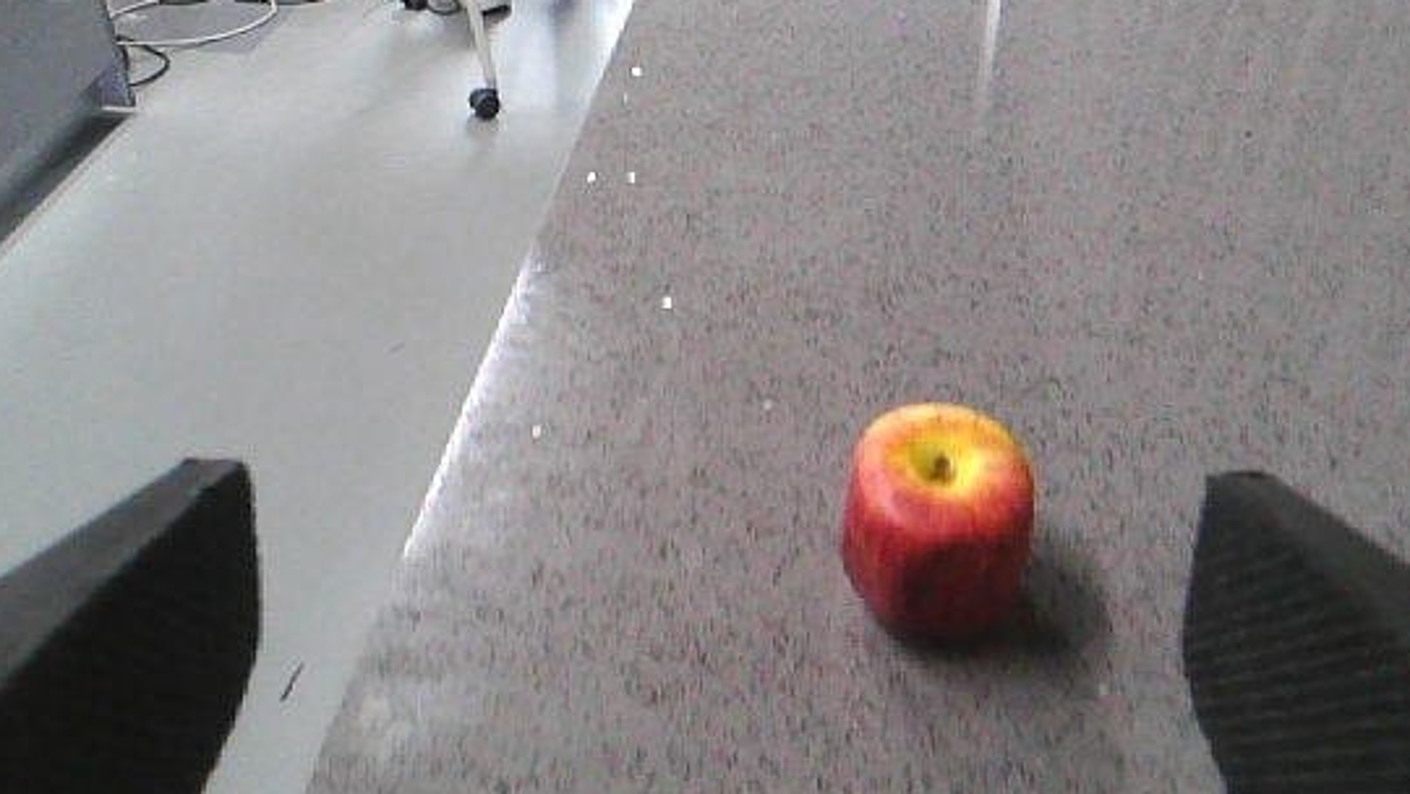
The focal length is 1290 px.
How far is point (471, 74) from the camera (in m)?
2.583
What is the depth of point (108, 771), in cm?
9.2
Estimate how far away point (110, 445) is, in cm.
172.8
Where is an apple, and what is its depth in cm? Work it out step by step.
Location: (941, 521)
Opposite edges: (937, 403), (937, 643)
Size in pixels = 643 - 403 = 240 px
Actual size ≈ 8.1 cm
Distance = focal length * actual size / size in pixels = 1290 * 8.1 / 240 = 43.5 cm
